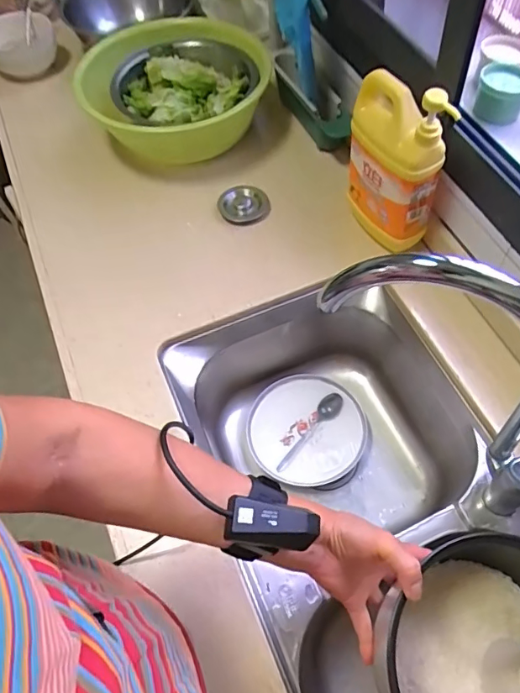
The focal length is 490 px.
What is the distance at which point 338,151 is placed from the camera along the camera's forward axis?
0.94 m

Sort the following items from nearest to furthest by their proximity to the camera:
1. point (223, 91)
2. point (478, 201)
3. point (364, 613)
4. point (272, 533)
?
point (272, 533)
point (364, 613)
point (478, 201)
point (223, 91)

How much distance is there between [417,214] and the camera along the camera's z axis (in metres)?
0.72

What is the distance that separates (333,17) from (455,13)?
312 mm

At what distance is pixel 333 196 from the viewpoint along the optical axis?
0.95 m

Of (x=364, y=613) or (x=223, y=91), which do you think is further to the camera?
(x=223, y=91)

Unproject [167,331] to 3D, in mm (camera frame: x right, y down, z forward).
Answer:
(-134, -19, 750)

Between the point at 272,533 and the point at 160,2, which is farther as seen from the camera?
the point at 160,2

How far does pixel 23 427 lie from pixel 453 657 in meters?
0.44

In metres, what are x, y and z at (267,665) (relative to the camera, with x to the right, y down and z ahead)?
(0.008, 0.341, 0.492)

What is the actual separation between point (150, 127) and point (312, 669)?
2.746 ft

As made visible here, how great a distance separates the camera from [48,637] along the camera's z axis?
0.740 feet

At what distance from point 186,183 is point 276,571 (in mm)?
712

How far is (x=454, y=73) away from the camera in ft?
2.05

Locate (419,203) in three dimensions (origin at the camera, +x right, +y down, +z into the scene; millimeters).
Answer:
(231, -203, 706)

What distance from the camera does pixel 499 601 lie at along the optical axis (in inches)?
18.16

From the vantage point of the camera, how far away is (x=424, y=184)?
67.8 centimetres

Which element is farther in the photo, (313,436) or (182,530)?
(313,436)

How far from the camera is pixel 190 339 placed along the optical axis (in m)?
0.76

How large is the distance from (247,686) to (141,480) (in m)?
0.29

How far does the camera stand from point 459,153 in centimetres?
68.4

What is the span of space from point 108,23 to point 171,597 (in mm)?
1176

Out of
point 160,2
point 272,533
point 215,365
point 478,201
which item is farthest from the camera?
point 160,2
